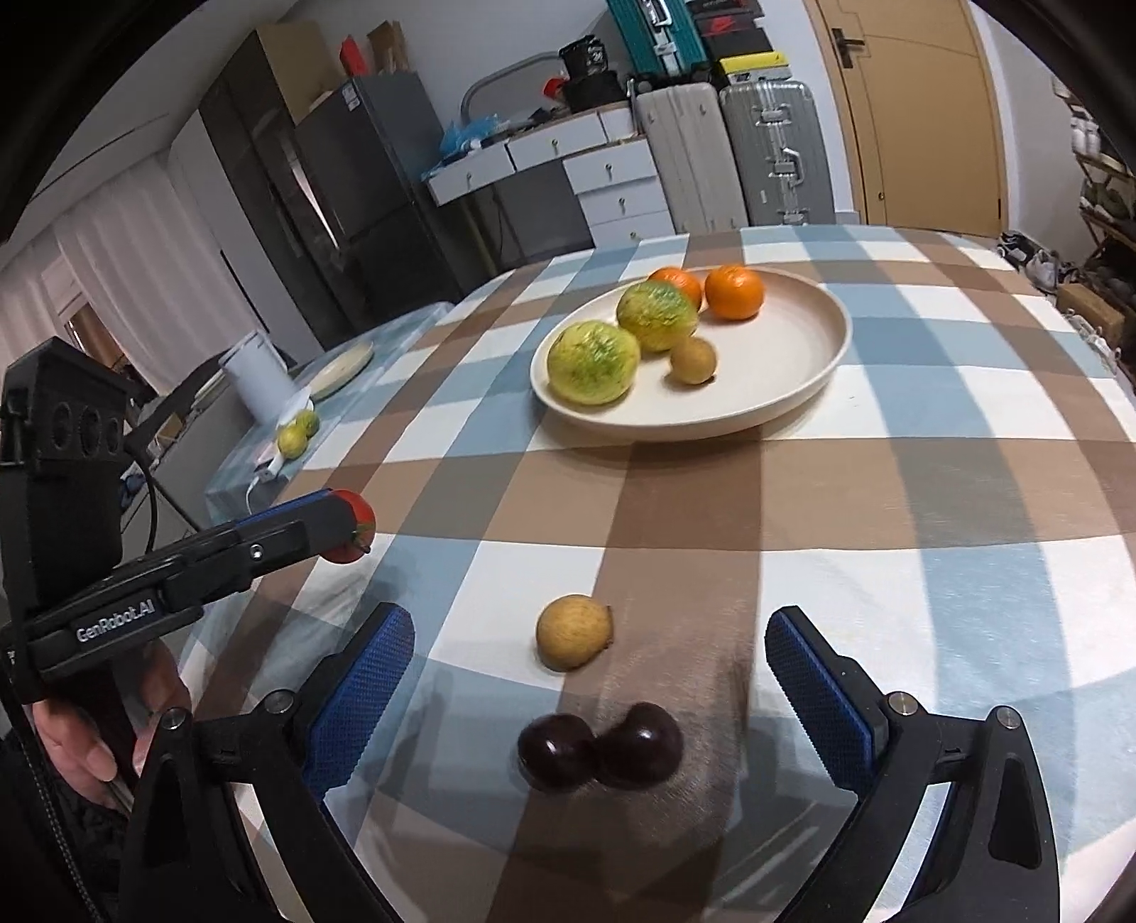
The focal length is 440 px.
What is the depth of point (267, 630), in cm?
21.8
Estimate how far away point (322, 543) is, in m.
0.138
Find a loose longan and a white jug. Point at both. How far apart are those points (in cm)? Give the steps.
Loose longan: pixel (575, 630), depth ≈ 14.0 cm
White jug: pixel (259, 381), depth ≈ 82.2 cm
Gap across the image ≈ 86.5 cm
Depth gap = 82.2 - 14.0 = 68.2 cm
Distance = √(gap across the image² + depth gap²) = √(86.5² + 68.2²) = 110.2 cm
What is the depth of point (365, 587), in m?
0.216
